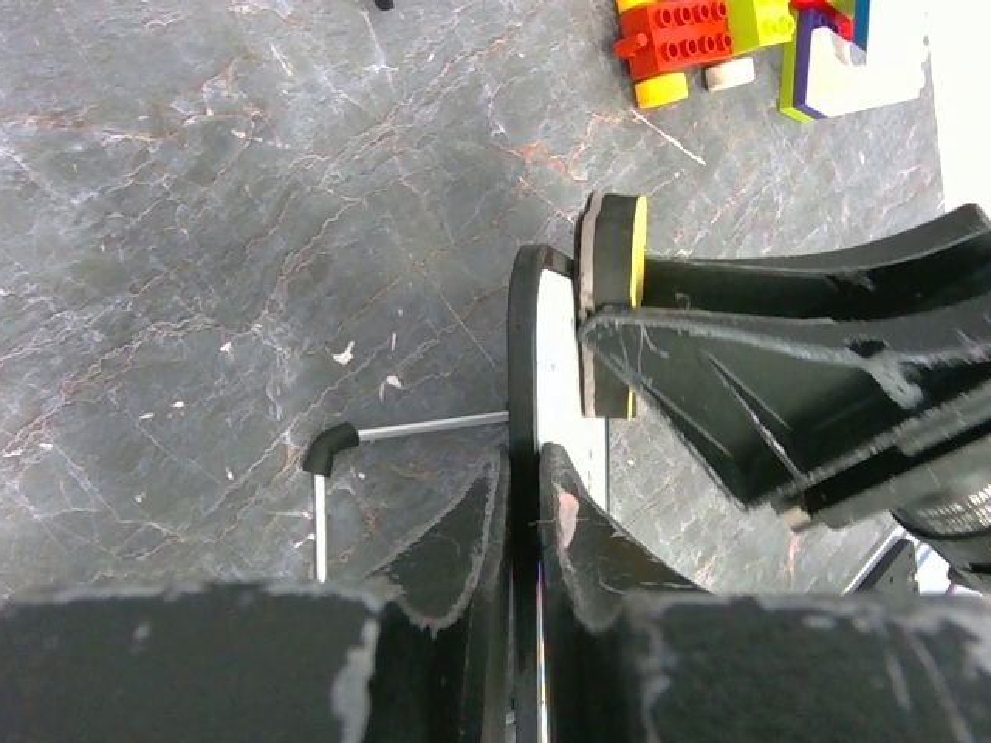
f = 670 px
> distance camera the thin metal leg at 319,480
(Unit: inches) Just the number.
10.7
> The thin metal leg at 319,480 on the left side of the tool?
yes
